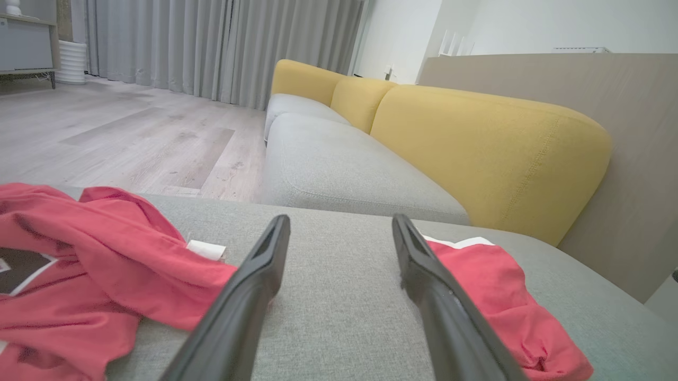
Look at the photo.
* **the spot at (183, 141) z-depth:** 1.61 m.
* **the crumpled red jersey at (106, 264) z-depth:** 0.16 m.
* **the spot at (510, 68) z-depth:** 1.10 m.
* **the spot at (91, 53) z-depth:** 2.64 m.
